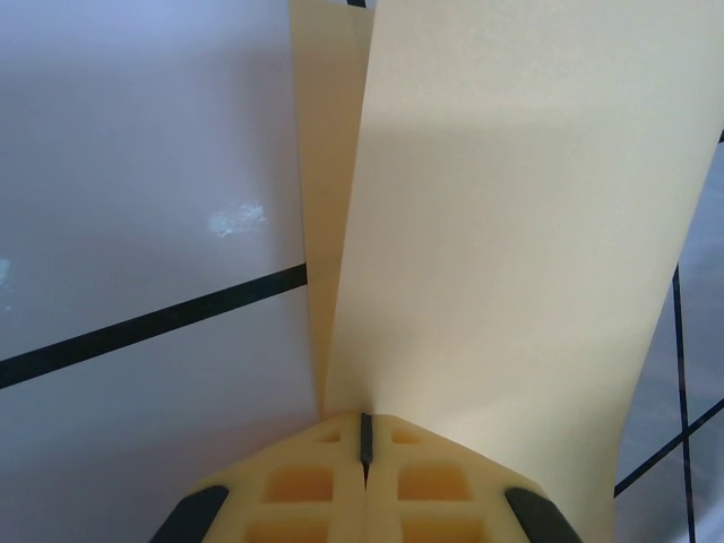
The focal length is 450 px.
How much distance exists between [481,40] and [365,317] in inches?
2.29

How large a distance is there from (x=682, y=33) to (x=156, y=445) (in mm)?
151

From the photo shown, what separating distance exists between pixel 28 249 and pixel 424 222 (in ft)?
0.22

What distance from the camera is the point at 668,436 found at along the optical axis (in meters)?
0.15

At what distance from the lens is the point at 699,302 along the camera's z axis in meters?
0.15

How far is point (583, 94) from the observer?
101mm

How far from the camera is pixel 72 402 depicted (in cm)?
7.0

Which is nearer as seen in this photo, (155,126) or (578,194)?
(155,126)

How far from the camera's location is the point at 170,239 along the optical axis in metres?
0.07

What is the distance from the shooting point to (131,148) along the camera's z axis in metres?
0.07

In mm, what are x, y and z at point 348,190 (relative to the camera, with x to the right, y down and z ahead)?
(-2, -16, 85)

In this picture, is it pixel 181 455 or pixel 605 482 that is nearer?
pixel 181 455

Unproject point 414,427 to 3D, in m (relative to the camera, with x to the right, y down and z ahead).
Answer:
(0.010, 0.029, 0.084)

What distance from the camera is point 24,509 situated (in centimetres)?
6.8

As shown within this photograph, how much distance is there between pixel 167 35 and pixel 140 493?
0.249 ft

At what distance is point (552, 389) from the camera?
116mm

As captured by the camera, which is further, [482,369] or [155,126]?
[482,369]
